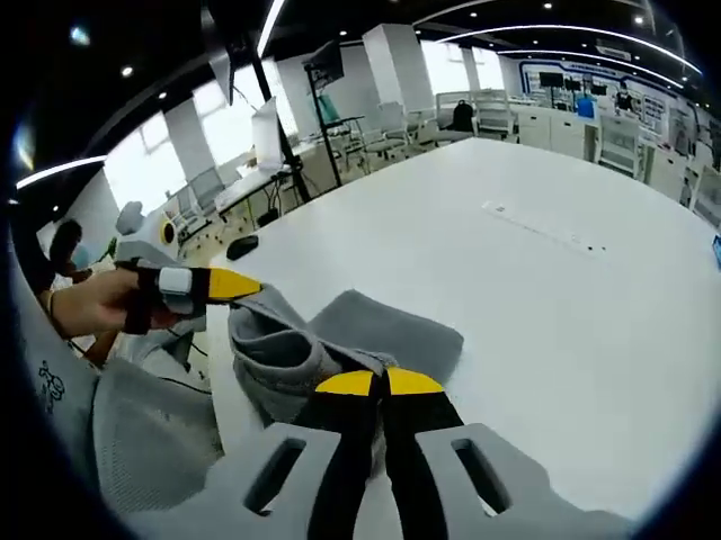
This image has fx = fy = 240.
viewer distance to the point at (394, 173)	72.8 cm
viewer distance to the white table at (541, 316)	22.8 cm
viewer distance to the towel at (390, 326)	26.8 cm
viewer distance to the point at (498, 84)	434.7 cm
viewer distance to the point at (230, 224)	327.0 cm
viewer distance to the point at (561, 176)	48.3 cm
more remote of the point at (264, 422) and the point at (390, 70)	the point at (390, 70)
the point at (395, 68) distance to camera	308.1 cm
